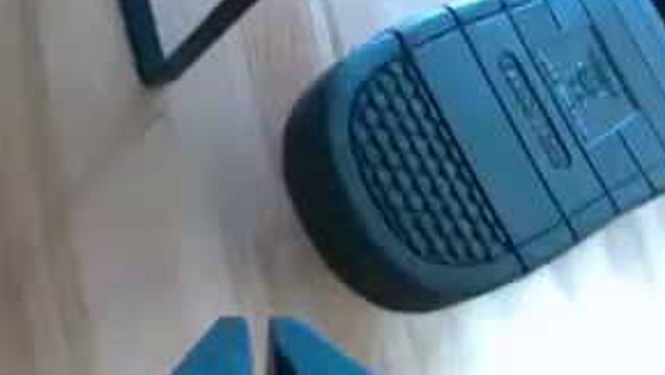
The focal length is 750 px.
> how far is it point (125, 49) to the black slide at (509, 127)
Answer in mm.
I get 129 millimetres.
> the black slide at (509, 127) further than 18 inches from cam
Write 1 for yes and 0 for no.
0
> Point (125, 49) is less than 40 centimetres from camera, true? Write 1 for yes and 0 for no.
1
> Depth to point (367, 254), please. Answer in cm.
Roughly 20.5 centimetres.
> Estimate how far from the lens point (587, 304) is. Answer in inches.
About 14.3 inches from the camera.
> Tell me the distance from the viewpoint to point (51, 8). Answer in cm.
Roughly 24.1 centimetres.
